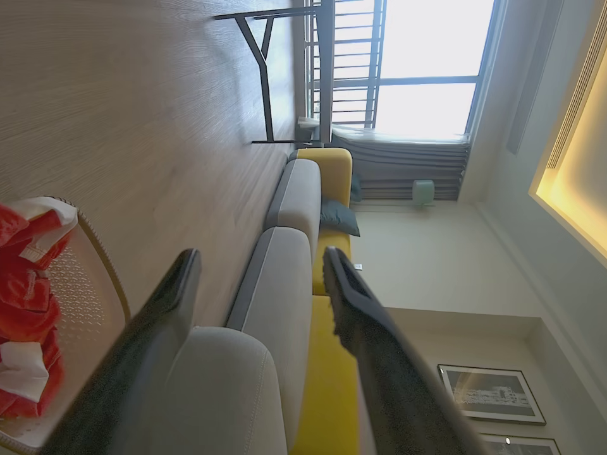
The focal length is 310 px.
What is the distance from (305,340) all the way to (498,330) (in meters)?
2.41

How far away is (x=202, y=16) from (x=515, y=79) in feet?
12.19

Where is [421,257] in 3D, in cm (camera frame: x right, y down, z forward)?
(120.5, 30.7, 334.9)

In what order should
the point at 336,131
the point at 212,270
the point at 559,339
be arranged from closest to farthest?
the point at 212,270 < the point at 559,339 < the point at 336,131

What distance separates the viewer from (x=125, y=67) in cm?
66.2

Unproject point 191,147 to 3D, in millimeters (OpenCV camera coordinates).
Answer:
(-384, -275, 1012)

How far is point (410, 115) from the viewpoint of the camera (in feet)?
12.67

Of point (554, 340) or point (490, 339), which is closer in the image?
point (554, 340)

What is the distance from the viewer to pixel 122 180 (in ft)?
2.21

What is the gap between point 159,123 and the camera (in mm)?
810

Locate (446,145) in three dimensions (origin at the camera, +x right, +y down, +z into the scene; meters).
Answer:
(1.691, -0.997, 3.839)

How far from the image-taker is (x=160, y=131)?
2.685 feet

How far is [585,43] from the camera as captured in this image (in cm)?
268.5

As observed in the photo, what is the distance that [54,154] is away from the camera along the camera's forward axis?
49.0cm

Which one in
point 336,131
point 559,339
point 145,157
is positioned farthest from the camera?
point 336,131

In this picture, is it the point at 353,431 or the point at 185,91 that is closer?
the point at 185,91

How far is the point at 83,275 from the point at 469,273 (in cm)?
343.1

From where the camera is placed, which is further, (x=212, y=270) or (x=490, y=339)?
(x=490, y=339)

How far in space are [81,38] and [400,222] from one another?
3.66 metres

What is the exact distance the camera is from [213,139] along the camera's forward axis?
1.19 metres

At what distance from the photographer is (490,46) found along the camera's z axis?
3.37m

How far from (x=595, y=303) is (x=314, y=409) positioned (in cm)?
267.9

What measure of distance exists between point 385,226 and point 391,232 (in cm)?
12.4
